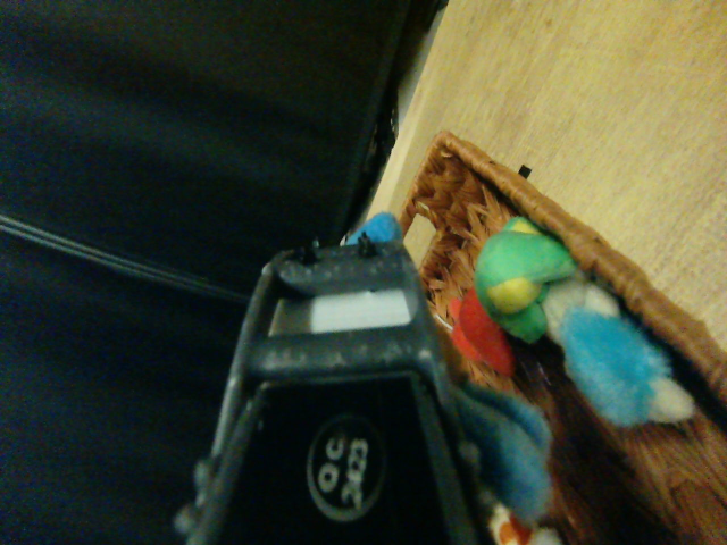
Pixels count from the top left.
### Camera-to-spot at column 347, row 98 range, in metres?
0.691 meters

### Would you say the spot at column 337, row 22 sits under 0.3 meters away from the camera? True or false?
False

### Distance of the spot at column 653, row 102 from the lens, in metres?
0.184 meters

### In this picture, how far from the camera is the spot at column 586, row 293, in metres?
0.154 meters

